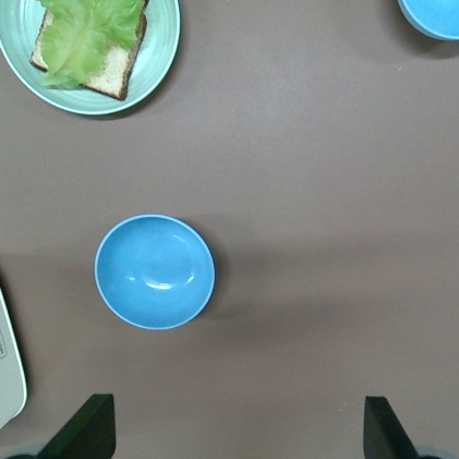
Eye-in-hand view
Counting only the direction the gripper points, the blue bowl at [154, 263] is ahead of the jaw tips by 0.34 meters.
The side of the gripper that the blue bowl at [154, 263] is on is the left.
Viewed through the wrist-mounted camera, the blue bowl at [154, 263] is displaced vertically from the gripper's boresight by 0.01 meters up.
